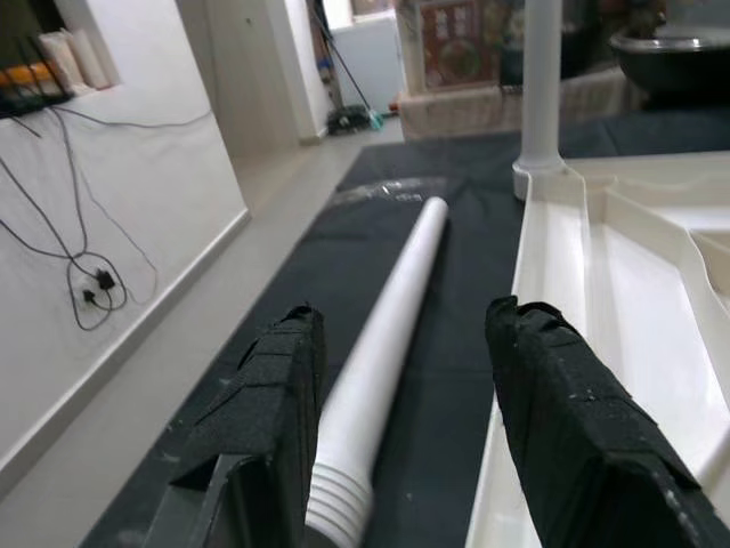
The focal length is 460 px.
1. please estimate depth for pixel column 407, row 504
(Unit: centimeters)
21.9 cm
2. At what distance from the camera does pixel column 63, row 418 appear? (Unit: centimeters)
122.9 cm
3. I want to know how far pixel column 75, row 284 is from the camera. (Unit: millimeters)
1301 mm
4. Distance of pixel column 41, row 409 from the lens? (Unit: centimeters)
119.8 cm
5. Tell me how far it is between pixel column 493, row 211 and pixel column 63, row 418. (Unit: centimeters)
129.4 cm
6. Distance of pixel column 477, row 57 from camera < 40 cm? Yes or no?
no
